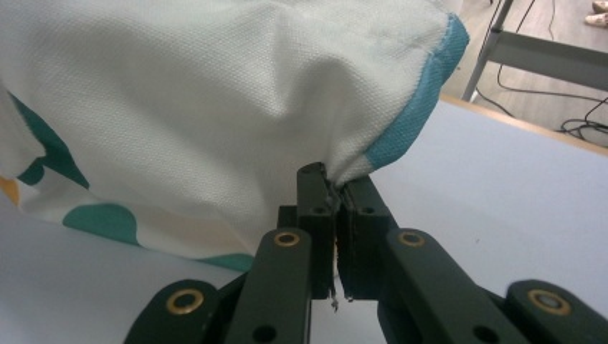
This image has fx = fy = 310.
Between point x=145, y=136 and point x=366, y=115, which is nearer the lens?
point x=366, y=115
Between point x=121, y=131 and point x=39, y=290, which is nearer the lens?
point x=121, y=131
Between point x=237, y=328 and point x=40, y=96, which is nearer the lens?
point x=237, y=328
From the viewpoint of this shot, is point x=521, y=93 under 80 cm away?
Nope.
